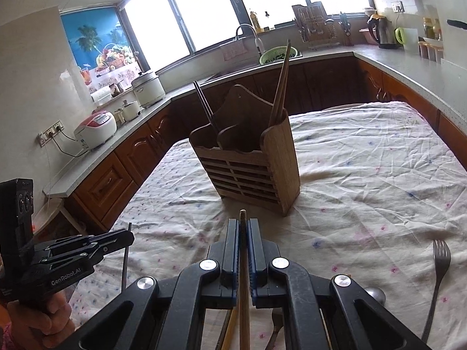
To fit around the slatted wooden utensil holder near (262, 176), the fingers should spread 18.0 centimeters.
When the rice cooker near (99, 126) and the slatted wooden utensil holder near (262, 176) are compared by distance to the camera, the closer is the slatted wooden utensil holder.
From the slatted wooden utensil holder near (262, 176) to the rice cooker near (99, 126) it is 127.9 centimeters.
